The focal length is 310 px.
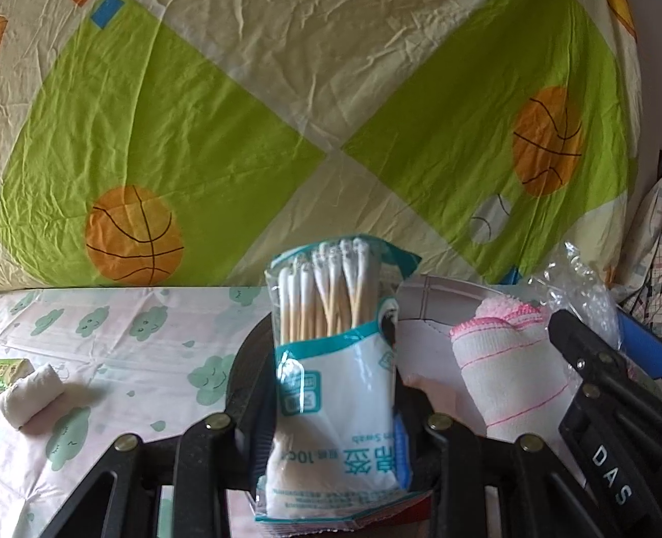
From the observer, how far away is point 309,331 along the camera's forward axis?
106mm

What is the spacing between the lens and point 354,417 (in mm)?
85

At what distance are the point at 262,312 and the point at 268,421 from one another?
10.65 inches

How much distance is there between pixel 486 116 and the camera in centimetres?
31.7

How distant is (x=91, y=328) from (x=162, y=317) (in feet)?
0.334

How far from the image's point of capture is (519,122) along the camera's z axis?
31.4cm

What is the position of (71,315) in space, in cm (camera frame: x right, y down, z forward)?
(-35.9, 5.9, 31.7)

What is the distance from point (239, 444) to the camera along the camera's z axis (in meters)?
0.070

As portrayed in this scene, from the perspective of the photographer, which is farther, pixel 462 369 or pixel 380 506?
pixel 462 369

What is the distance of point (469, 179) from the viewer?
1.158ft

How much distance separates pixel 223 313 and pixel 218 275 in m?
0.065

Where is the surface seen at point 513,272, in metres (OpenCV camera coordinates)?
(0.276, 0.002, 0.413)

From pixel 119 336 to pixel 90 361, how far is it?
1.98 inches

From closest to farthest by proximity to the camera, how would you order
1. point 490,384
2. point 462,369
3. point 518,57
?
point 490,384, point 462,369, point 518,57

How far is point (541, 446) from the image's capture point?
59 mm

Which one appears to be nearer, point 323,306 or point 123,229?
point 323,306

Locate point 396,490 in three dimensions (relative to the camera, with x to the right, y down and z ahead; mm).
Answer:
(19, 64, 72)

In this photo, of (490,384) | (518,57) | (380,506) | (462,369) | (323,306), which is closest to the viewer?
(380,506)

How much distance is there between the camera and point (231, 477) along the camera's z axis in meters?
0.064

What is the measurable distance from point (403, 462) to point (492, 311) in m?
0.209

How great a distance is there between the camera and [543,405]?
0.141 metres

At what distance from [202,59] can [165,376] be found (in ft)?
1.023

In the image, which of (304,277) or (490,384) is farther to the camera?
(490,384)
